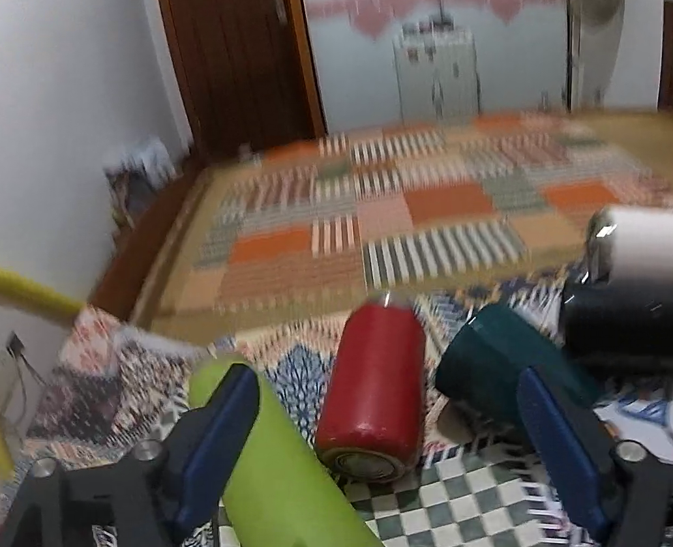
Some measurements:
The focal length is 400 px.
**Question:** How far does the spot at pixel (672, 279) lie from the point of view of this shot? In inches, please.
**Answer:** About 8.6 inches from the camera.

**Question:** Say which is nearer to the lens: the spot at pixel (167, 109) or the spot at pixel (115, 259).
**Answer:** The spot at pixel (115, 259) sits closer.

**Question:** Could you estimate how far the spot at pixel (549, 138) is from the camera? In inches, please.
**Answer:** Its depth is about 41.3 inches.

